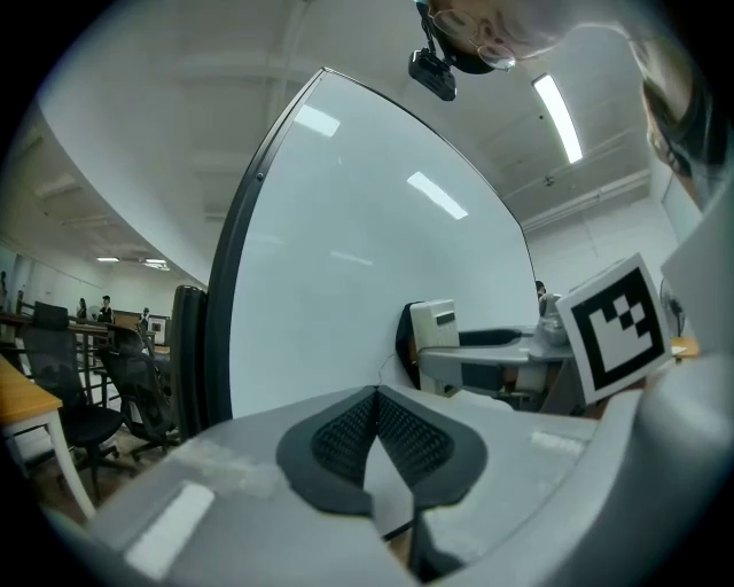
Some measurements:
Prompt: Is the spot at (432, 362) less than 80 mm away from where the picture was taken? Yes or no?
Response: No.

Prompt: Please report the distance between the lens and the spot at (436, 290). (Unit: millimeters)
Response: 224 mm.

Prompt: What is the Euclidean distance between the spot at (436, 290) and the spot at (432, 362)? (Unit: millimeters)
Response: 110 mm.

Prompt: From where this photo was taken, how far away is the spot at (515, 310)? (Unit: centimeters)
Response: 38.5 cm.

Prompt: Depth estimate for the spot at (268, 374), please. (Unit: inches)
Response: 4.5 in.

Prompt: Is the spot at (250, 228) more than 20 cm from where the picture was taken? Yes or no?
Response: No.

